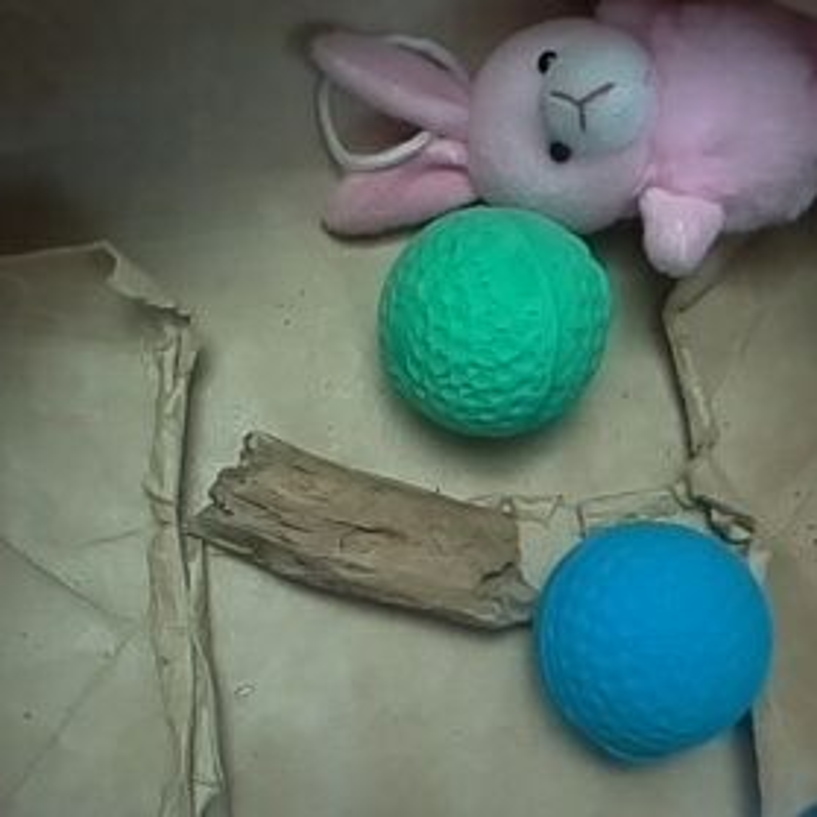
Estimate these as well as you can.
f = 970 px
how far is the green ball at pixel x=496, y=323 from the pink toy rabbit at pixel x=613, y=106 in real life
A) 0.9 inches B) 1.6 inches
B
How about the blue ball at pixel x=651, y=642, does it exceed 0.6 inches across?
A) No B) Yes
B
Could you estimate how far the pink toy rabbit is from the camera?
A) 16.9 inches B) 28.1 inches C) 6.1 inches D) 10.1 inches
C
